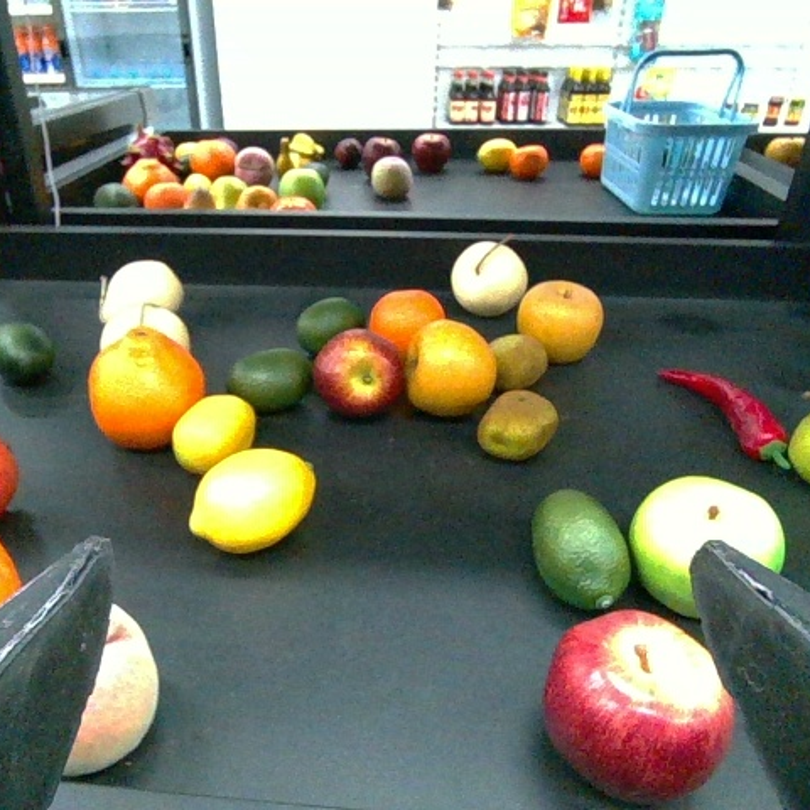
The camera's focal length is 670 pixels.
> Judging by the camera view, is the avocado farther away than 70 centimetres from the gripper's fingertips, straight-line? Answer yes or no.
no
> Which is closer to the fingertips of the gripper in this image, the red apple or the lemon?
red apple
